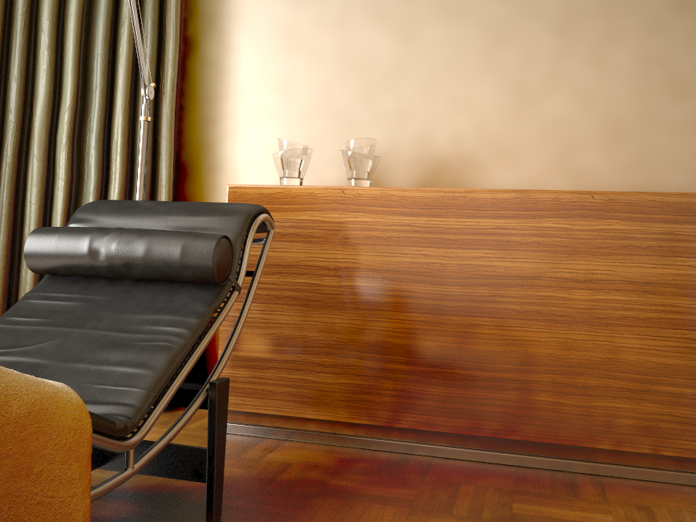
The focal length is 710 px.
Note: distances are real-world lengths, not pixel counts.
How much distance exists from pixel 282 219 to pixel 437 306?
63 cm

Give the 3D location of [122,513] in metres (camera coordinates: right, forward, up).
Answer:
(-0.56, 1.81, -0.62)

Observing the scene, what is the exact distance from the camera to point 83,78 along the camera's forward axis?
279cm

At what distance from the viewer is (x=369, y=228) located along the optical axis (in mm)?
2457

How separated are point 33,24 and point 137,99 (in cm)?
48

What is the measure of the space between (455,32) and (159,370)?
1.90 meters

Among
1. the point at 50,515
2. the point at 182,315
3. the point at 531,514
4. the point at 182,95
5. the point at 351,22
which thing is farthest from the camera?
the point at 182,95

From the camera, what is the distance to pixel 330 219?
2493 millimetres

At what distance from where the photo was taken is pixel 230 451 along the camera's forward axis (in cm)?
238

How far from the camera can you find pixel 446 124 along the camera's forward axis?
2828 millimetres

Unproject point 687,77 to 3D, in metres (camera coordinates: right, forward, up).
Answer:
(1.27, 2.60, 0.69)

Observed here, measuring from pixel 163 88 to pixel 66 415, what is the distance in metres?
1.97

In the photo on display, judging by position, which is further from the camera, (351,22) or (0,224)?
(351,22)

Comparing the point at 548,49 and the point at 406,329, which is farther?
the point at 548,49

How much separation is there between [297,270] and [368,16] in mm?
1158

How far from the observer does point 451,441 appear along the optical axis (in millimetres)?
2417

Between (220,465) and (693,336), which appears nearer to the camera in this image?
(220,465)

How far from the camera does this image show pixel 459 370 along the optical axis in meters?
2.38

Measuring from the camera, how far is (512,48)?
2.76 meters

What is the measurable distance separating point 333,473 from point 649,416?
993 mm

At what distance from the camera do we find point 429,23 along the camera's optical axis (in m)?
2.84

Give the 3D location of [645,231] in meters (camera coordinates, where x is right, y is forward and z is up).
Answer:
(0.94, 2.23, 0.09)

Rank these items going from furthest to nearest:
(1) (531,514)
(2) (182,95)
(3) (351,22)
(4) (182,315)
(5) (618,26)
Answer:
(2) (182,95), (3) (351,22), (5) (618,26), (1) (531,514), (4) (182,315)
